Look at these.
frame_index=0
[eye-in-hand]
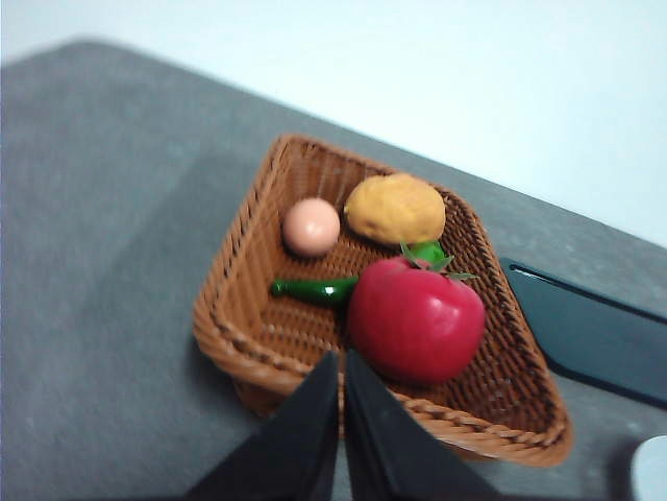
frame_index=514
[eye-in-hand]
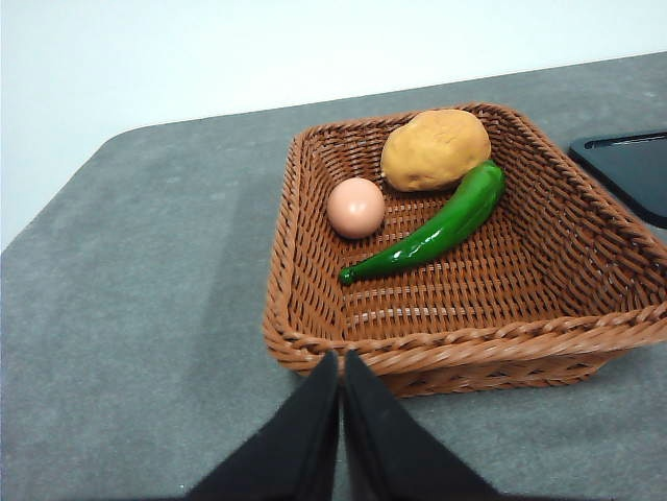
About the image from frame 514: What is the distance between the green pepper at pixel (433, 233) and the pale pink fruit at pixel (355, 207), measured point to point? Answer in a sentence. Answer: The distance separating the green pepper at pixel (433, 233) and the pale pink fruit at pixel (355, 207) is roughly 2 in.
